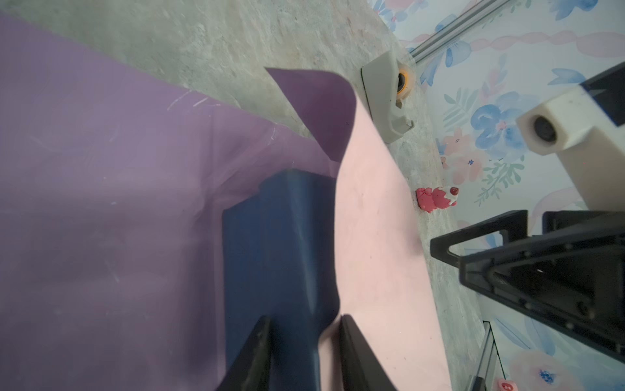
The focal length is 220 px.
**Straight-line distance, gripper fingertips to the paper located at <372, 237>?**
2.2 in

